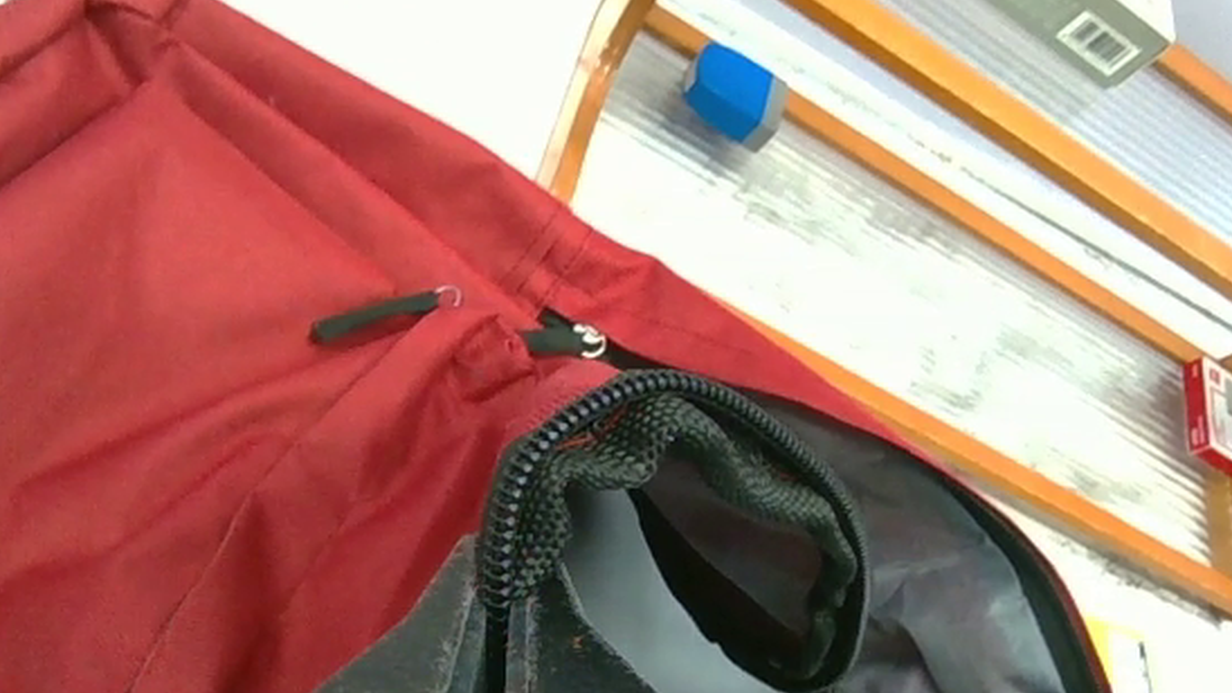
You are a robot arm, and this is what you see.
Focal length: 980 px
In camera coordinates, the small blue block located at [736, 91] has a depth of 52 centimeters.
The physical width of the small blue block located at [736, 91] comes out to 6 centimeters.
